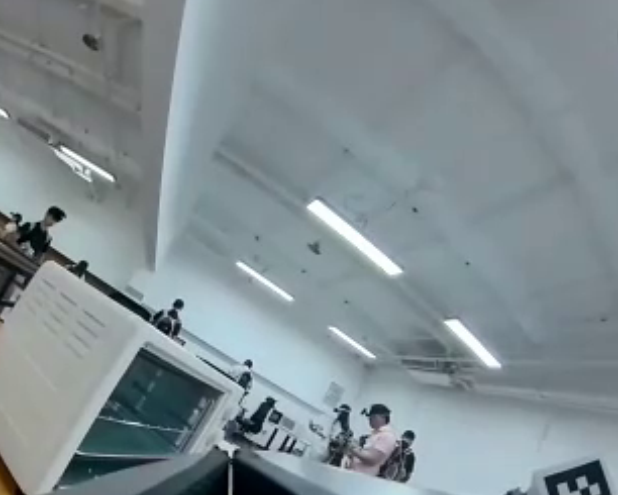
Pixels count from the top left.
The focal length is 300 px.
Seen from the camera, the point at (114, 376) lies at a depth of 10.0 inches.
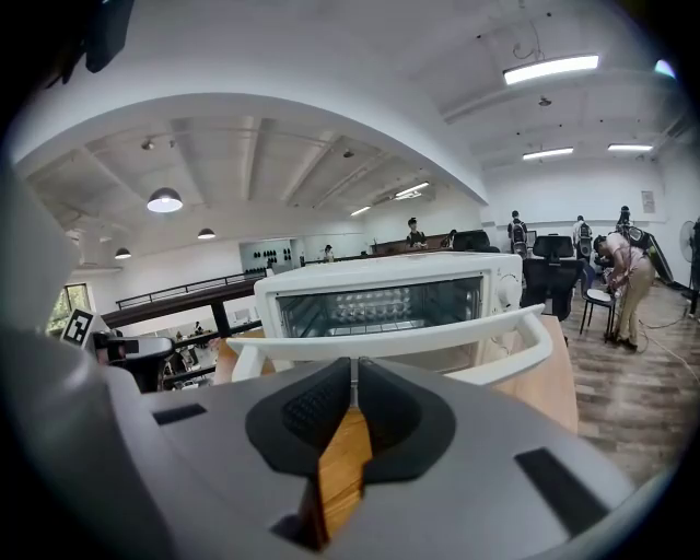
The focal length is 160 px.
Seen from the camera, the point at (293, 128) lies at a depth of 87.4 inches.
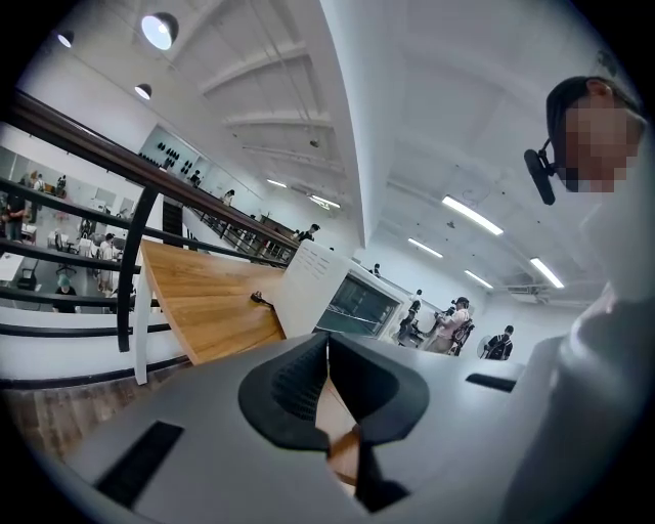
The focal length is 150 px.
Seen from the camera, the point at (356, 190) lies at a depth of 86.8 inches.
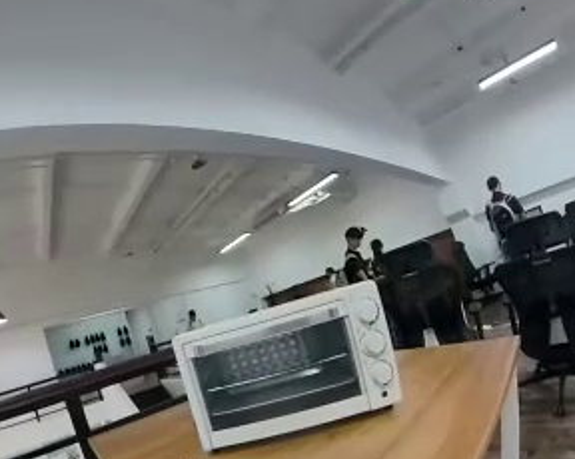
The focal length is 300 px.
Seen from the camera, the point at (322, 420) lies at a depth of 20.6 inches.
